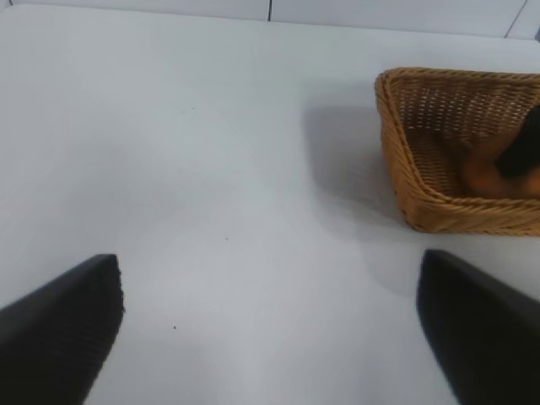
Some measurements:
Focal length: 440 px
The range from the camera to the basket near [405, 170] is 40 cm.
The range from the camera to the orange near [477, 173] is 47 cm.
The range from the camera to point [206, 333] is 37 cm.
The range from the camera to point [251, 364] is 36 cm.
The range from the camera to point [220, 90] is 57 cm.
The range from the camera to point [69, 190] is 45 cm.
